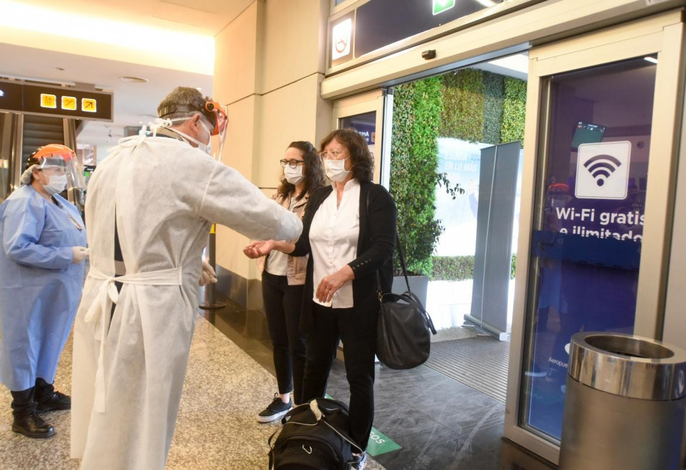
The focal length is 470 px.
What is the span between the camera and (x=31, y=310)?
2.54 meters

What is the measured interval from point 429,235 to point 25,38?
19.8 ft

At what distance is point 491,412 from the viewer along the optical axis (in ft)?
10.1

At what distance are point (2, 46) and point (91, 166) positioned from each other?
14.7 meters

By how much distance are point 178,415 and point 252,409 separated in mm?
435

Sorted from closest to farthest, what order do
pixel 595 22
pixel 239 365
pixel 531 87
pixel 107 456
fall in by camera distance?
1. pixel 107 456
2. pixel 595 22
3. pixel 531 87
4. pixel 239 365

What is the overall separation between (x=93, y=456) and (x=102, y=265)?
0.58 meters

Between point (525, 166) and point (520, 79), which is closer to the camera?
point (525, 166)

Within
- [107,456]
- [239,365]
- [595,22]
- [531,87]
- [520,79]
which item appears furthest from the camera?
[520,79]

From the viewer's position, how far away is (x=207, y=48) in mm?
7562

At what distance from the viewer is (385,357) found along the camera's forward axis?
2.02 meters

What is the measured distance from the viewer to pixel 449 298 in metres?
5.36

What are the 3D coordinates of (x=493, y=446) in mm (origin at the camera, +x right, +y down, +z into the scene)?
(828, 1165, 2600)

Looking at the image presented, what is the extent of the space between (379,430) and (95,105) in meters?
5.12

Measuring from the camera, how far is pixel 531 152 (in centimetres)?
250

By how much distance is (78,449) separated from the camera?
1.66 meters

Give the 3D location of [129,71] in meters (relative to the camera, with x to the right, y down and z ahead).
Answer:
(-3.43, -2.63, 7.60)

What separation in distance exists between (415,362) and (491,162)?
3.58 metres

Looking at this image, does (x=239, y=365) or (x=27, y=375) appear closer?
(x=27, y=375)

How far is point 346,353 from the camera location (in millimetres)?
2133

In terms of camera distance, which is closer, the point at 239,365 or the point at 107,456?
the point at 107,456

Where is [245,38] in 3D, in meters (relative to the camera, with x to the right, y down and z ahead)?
(-1.14, -2.31, 5.56)

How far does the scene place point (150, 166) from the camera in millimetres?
1427
